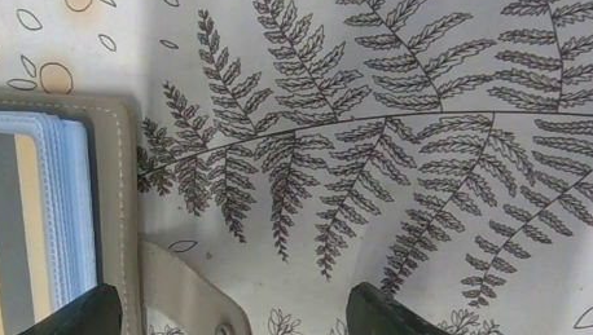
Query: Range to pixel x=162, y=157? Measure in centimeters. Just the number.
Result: 15.6
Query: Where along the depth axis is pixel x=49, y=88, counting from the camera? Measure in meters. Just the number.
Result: 0.159
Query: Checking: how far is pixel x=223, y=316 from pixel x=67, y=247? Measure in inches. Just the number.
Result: 2.0
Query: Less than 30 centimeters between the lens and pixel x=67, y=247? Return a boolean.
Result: true
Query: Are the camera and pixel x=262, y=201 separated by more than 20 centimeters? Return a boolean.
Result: false
